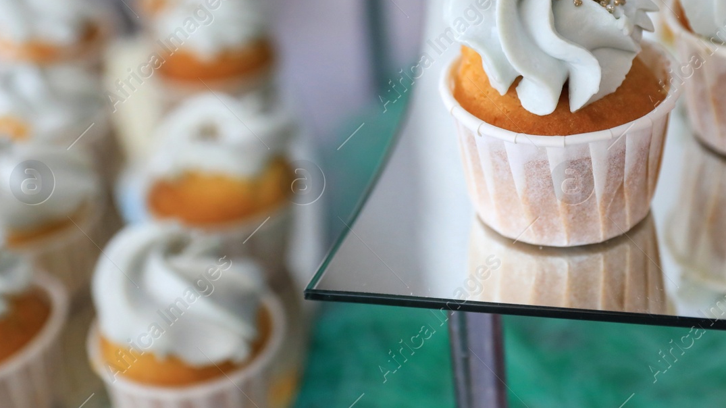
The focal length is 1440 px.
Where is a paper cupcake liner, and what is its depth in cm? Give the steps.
Pixel: (563, 173)
Edge pixels: (468, 184), (660, 159)
Size in the image = √((660 − 468)² + (184 − 159)²) = 194 px
Real size ≈ 5.2 cm
Depth = focal length × real size ÷ size in the image = 1440 × 5.2 ÷ 194 = 38.6 cm
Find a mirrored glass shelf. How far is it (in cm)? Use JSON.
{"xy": [686, 235], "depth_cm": 38.8}
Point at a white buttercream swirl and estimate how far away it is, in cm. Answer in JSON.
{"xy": [551, 27], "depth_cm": 37.7}
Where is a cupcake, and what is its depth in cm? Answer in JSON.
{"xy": [556, 98], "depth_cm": 37.6}
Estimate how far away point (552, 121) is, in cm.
37.9
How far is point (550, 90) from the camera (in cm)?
37.4
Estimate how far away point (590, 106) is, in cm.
38.1
